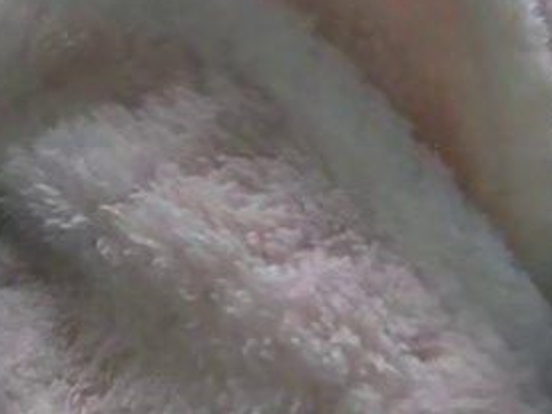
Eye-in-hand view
The range from the camera to the towel at (x=202, y=138) is 74 millimeters.
The camera depth at the surface at (x=148, y=194) is 70 millimeters.
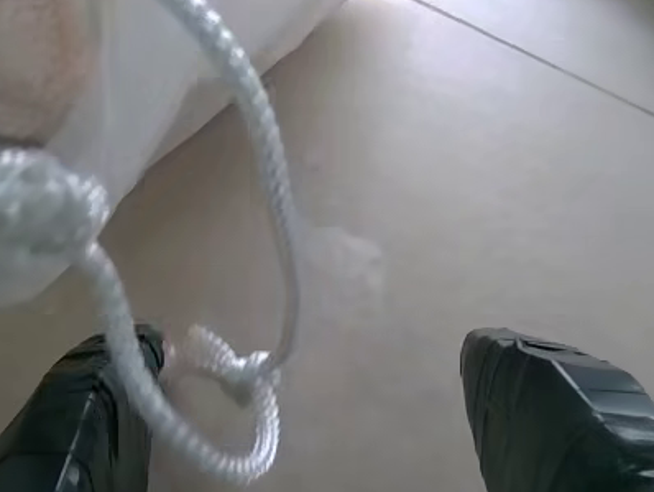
The range from the camera to the surface at (x=342, y=226) is 149 millimeters.
The camera depth at the surface at (x=20, y=84) is 125 millimeters.
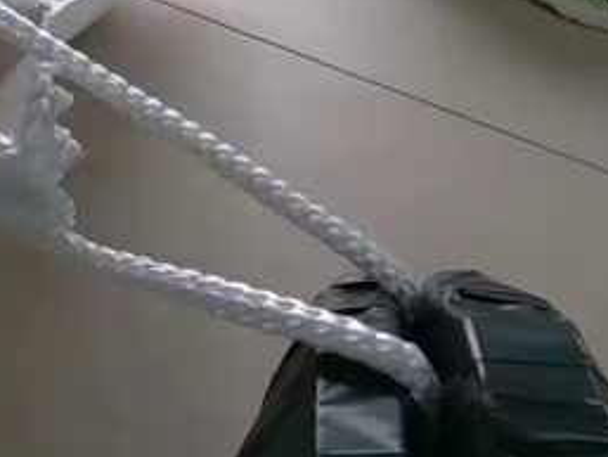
The range from the camera to the surface at (x=152, y=65) is 256 millimeters.
The camera depth at the surface at (x=471, y=62) is 303 millimeters.
